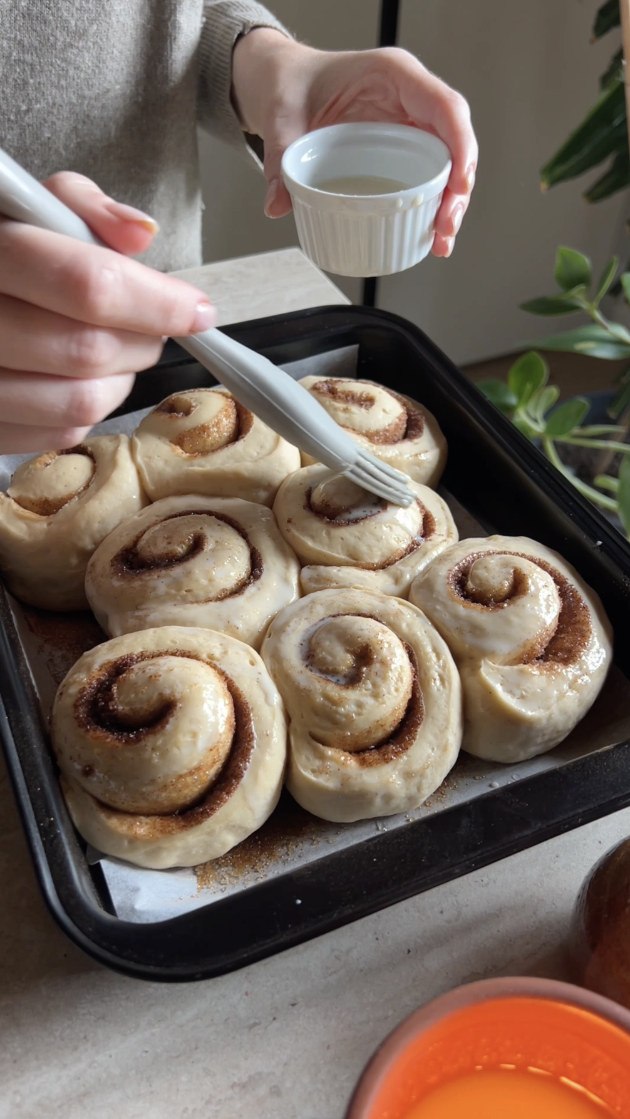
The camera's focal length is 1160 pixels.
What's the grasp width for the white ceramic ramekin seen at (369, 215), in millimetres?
About 76 millimetres

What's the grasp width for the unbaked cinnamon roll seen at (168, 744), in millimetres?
About 90 millimetres

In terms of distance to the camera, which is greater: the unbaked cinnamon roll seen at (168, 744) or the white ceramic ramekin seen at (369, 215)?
The white ceramic ramekin

